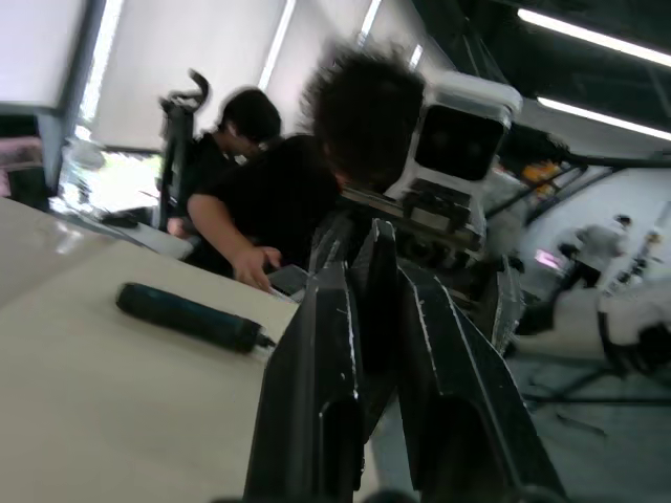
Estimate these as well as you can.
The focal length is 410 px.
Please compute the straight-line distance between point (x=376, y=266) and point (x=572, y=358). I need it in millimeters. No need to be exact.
331
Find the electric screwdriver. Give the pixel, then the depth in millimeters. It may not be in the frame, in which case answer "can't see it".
(x=190, y=312), 483 mm
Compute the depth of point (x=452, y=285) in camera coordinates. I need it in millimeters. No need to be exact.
210
